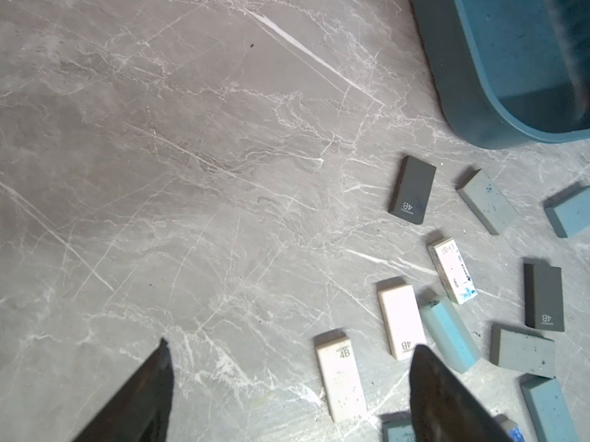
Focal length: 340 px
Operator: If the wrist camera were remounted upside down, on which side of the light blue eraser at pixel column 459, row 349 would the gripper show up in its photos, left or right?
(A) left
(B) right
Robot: B
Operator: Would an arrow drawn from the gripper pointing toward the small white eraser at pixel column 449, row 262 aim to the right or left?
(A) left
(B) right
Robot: B
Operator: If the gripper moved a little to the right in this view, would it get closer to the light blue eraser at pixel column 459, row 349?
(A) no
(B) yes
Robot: B
